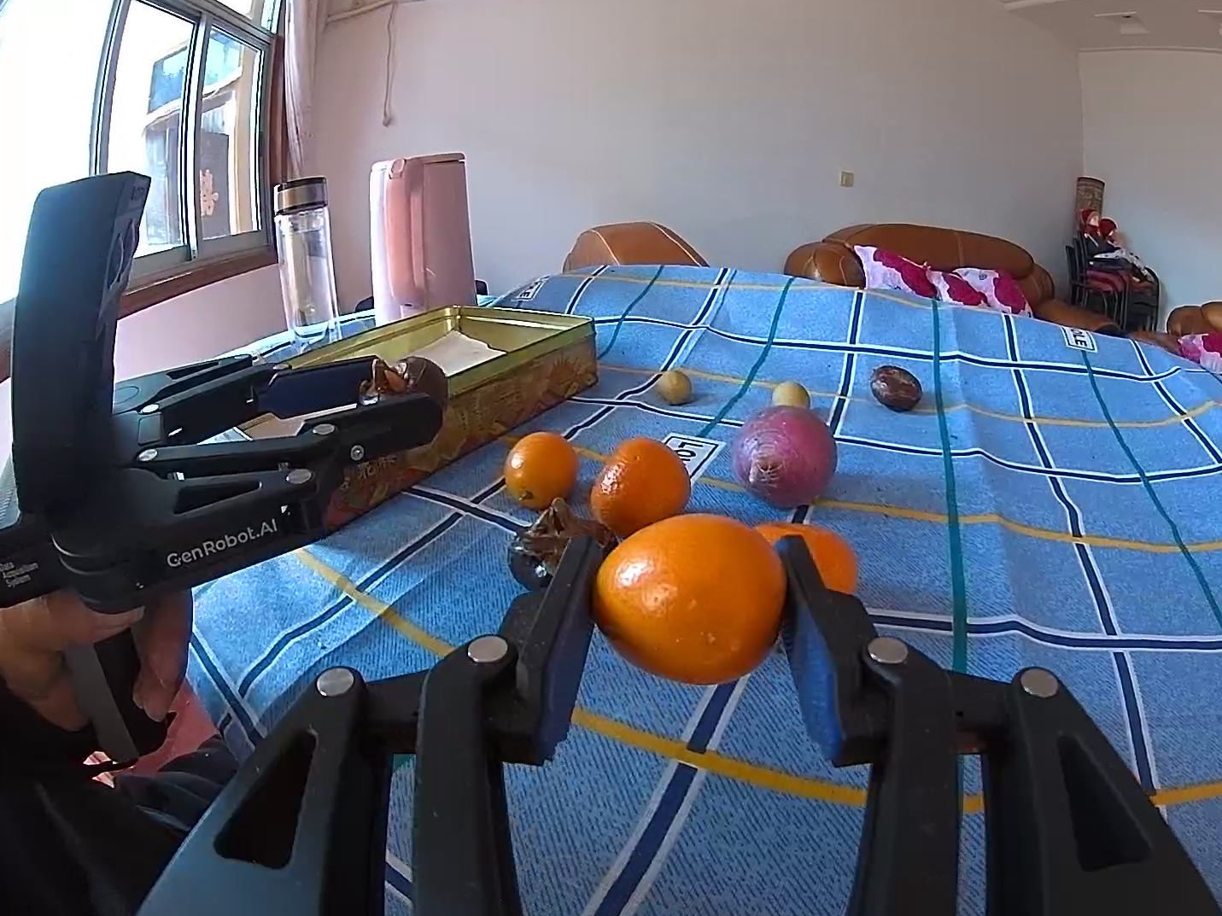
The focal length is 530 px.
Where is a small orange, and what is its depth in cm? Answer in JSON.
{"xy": [687, 602], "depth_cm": 9.0}
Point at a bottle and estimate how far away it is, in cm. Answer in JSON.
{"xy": [299, 201], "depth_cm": 40.7}
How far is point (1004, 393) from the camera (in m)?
0.375
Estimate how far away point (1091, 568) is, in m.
0.191
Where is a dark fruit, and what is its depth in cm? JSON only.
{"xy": [897, 386], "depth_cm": 36.8}
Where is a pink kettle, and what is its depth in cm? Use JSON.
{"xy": [418, 197], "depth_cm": 48.5}
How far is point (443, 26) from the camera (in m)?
1.897
